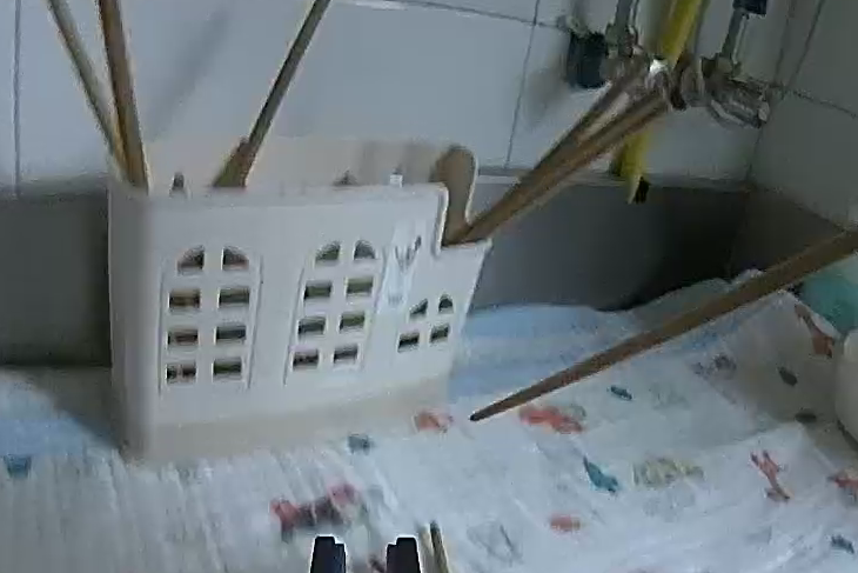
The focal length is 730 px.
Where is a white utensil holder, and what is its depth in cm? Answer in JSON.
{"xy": [293, 308], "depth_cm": 33.0}
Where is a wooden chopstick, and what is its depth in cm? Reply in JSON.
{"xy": [116, 47], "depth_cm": 24.3}
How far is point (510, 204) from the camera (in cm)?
35.6
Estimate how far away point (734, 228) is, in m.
0.633
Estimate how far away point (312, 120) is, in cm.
41.5
